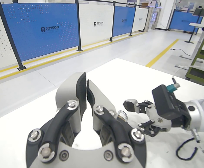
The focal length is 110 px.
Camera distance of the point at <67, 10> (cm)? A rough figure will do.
204 cm
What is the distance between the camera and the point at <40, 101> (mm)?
412 mm
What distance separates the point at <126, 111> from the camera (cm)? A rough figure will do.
41 cm
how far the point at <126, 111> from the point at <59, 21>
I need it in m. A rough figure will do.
2.32 m
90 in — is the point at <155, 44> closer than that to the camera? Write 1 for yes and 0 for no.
0
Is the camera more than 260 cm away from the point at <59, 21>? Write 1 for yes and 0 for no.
0
